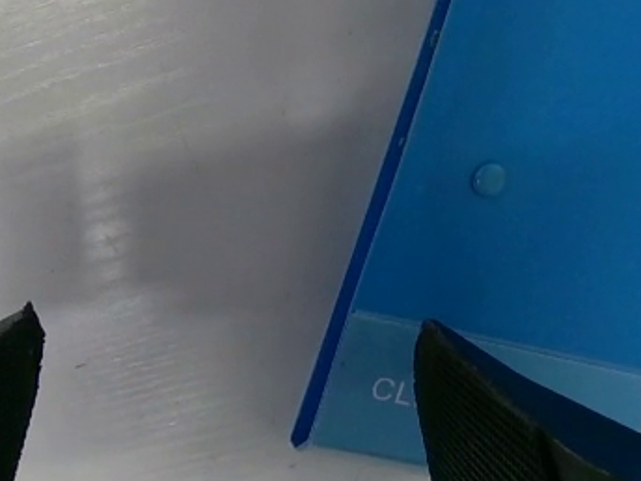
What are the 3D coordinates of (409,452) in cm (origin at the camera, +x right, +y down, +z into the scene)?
(2.2, 5.4, 19.0)

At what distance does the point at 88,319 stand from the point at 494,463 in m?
0.114

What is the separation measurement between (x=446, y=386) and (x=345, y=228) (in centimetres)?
6.3

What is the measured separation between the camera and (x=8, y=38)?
0.154 metres

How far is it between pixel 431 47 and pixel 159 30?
0.060m

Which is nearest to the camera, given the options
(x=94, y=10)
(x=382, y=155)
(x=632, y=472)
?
(x=632, y=472)

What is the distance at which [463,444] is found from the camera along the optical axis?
0.382 feet

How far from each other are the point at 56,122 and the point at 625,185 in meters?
0.134

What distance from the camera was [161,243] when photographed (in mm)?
175

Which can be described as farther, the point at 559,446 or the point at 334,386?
the point at 334,386

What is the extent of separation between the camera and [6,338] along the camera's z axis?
0.411ft

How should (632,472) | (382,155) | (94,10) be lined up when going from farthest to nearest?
(382,155) > (94,10) > (632,472)

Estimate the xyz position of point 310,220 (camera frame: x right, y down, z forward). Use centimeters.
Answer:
(-0.3, -0.5, 17.9)

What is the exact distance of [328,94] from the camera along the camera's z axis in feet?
0.555

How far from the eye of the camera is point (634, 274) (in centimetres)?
18.9

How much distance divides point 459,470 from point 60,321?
107 millimetres

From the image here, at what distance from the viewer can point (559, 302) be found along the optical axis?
0.618 feet

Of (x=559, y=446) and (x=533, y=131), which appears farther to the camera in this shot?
(x=533, y=131)

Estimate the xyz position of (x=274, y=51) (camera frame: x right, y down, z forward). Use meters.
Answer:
(-0.010, -0.042, 0.164)

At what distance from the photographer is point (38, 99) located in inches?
6.26

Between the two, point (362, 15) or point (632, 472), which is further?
point (362, 15)

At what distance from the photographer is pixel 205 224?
0.175 meters

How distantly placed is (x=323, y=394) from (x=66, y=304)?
6.8cm
